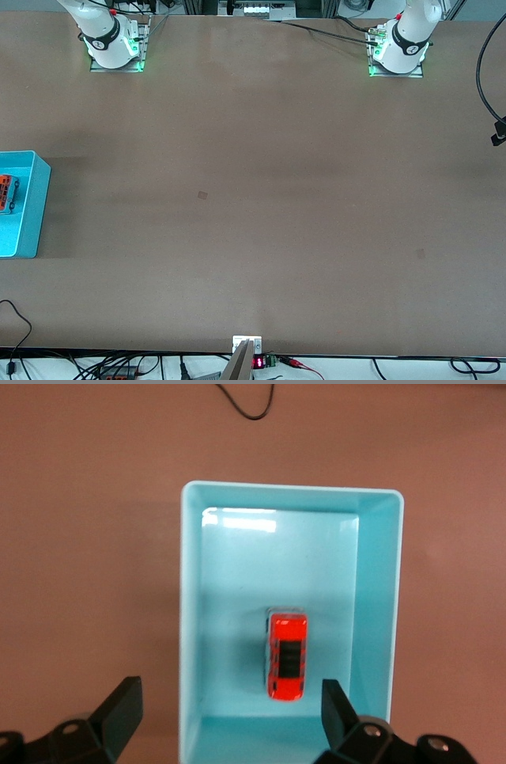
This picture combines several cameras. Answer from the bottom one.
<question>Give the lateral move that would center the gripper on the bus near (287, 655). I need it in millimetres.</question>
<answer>right 53</answer>
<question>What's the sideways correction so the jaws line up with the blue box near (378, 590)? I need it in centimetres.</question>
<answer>right 16</answer>
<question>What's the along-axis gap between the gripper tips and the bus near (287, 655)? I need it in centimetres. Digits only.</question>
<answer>21</answer>
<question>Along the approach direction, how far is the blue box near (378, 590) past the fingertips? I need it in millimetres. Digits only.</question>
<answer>214</answer>
